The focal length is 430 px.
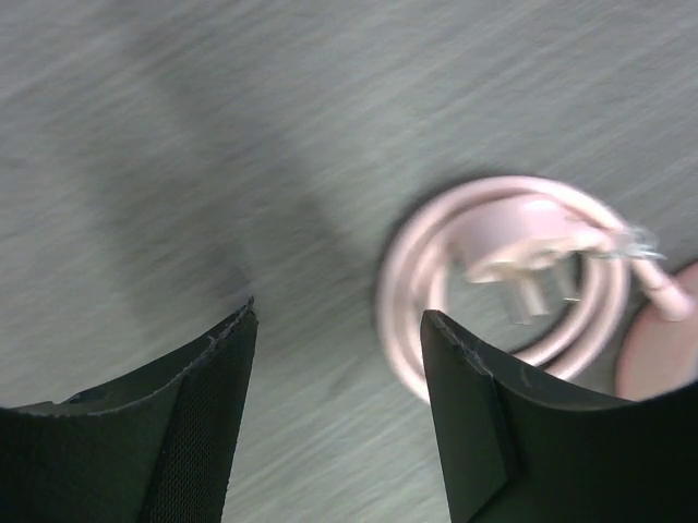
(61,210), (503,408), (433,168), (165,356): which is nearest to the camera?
(503,408)

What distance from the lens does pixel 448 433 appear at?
0.113 meters

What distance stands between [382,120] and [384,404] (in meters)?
0.109

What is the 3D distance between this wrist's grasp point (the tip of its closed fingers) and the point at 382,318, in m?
0.019

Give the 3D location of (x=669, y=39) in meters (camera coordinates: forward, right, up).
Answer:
(0.154, 0.116, 0.082)

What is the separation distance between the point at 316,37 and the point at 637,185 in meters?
0.137

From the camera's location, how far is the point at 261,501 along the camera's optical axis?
0.174 m

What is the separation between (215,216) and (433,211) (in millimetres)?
73

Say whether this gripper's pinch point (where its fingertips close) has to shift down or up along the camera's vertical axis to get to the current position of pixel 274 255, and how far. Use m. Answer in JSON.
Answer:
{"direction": "up", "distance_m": 0.021}

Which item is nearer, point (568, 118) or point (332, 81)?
point (332, 81)

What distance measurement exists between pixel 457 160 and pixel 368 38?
5.0cm

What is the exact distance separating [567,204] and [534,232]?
0.029 meters

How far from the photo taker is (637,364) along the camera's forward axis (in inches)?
7.78

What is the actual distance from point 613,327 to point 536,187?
0.078 metres

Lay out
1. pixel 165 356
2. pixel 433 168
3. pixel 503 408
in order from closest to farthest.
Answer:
pixel 503 408 → pixel 165 356 → pixel 433 168

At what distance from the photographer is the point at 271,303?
15.0 cm

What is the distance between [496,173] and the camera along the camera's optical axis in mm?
155

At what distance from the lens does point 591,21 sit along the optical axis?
14.6 cm

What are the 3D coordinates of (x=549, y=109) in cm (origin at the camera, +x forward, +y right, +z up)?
(15.2, 7.1, 5.5)

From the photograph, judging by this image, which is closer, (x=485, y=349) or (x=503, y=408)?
(x=503, y=408)

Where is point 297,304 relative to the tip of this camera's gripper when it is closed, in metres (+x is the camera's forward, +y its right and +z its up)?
(0.003, -0.015, 0.004)

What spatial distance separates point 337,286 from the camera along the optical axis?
15.4cm

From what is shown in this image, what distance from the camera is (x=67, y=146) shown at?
0.122 meters

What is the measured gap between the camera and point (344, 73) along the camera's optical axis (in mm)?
133

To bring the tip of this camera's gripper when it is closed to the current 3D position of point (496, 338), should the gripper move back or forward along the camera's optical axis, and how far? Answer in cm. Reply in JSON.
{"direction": "forward", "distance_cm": 2.7}

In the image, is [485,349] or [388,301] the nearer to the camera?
[485,349]

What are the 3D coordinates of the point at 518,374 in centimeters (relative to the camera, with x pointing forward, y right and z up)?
(8.8, 3.5, -2.3)
